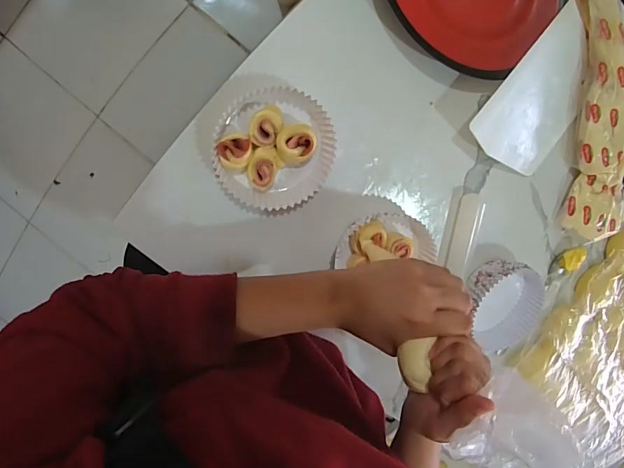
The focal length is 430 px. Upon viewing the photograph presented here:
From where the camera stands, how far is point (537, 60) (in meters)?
0.351

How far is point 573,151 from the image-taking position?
429 mm

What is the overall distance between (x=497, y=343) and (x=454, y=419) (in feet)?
0.852

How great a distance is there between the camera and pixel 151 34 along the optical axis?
100.6 cm

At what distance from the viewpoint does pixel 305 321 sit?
0.326m

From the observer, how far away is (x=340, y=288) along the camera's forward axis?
1.100 ft

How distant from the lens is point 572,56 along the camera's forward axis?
0.370m

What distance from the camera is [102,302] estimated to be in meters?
0.290

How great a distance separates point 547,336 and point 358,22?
43.9 centimetres

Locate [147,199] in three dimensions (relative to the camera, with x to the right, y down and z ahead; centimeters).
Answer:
(-14.7, -3.0, 36.7)

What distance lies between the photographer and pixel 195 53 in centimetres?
105.5

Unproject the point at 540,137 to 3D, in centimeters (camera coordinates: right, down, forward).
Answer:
(24.7, -10.1, 41.0)

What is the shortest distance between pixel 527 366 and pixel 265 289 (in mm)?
391

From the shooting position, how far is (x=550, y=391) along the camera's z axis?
1.709ft

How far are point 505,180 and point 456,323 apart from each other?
0.670 ft

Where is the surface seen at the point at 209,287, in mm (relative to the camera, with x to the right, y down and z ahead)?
(-80, 42, 330)

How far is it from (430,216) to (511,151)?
4.21 inches
